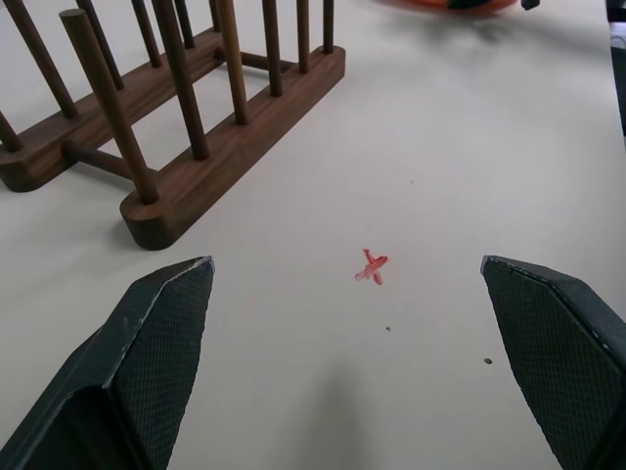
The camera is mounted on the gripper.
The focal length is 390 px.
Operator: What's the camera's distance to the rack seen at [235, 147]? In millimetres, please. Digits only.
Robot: 206
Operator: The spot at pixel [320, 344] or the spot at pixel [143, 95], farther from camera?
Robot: spot at pixel [143, 95]
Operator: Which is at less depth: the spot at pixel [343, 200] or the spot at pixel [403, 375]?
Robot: spot at pixel [403, 375]
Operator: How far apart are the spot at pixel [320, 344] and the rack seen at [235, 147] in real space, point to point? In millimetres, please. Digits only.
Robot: 116
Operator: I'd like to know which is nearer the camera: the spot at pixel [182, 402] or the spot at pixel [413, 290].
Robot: spot at pixel [182, 402]
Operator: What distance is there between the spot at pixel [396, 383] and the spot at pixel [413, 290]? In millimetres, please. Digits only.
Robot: 42
